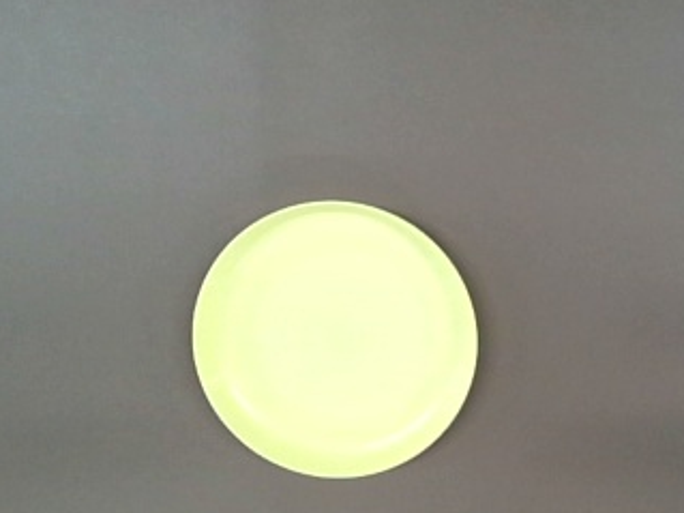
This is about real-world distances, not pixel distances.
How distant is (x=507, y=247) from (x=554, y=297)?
0.046 metres

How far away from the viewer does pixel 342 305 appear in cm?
55.4

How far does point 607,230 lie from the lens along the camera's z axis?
528 millimetres

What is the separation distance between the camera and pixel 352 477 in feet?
1.879

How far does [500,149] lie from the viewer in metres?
0.532

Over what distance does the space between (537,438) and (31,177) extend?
1.232ft

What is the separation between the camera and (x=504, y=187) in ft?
1.754

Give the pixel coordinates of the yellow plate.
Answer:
(335, 340)

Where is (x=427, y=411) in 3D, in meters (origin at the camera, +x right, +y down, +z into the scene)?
(0.058, 0.104, 0.551)

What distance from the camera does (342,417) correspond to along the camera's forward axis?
1.849 feet

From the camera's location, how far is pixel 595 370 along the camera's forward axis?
1.773 feet

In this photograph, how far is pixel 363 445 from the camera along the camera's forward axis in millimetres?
562

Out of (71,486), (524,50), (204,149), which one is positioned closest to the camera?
(524,50)

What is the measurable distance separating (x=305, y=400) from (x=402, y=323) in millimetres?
85

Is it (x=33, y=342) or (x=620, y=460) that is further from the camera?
(x=33, y=342)

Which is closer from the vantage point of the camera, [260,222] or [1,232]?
[260,222]

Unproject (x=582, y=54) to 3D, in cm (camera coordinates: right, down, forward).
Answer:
(15.1, -12.7, 51.8)

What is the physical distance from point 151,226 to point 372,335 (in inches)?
6.32
